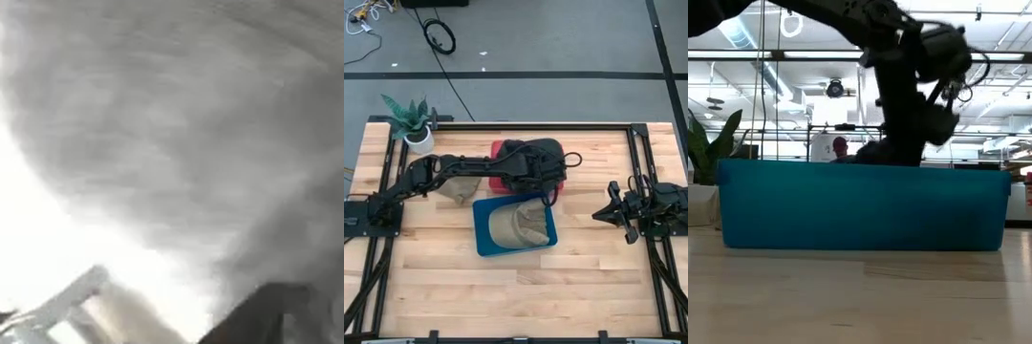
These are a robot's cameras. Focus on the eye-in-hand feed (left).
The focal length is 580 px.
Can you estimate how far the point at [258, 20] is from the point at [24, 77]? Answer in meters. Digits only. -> 0.054
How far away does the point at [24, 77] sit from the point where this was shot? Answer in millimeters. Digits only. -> 127
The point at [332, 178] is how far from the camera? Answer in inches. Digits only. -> 3.5
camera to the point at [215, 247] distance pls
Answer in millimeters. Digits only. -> 110
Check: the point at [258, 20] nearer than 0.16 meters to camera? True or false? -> True
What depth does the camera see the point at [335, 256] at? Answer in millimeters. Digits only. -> 90
